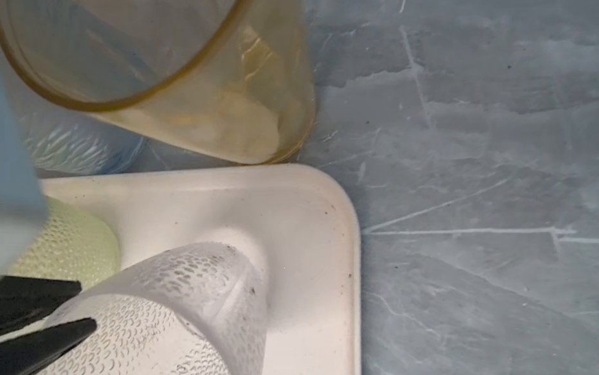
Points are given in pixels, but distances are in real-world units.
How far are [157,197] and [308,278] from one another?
98 mm

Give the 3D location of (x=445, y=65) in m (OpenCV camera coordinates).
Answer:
(0.068, -0.054, 0.229)

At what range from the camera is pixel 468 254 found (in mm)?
215

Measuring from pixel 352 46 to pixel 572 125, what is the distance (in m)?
0.105

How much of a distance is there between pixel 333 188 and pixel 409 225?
0.133 ft

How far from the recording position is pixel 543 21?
0.224 meters

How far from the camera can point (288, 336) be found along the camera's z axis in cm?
22.1

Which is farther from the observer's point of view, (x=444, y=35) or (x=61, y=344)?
(x=444, y=35)

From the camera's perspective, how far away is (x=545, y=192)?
21.3 centimetres

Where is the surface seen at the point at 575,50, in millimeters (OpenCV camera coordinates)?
(120, -55, 219)

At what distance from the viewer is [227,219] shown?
23.7 cm

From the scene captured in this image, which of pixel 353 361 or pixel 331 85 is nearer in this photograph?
pixel 353 361

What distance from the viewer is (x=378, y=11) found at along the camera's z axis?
9.44 inches

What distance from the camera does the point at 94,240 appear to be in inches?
8.63

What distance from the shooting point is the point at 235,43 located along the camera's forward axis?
0.345 ft

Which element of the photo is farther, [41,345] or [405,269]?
[405,269]

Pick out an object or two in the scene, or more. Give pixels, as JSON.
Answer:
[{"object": "amber tall tumbler", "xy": [155, 19]}]

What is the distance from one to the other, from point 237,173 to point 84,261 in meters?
0.089
